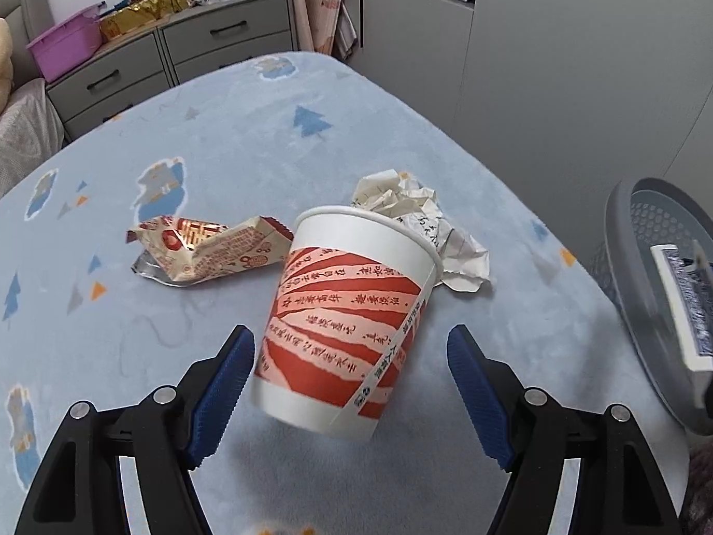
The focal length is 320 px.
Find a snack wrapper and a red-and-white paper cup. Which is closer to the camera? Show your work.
Snack wrapper: at (186, 250), depth ~ 17.2 cm
Red-and-white paper cup: at (358, 278), depth ~ 11.0 cm
Depths: 11.0 < 17.2
Answer: red-and-white paper cup
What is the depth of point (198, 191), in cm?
22.8
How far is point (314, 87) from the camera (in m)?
0.315
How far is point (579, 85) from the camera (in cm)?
39.1
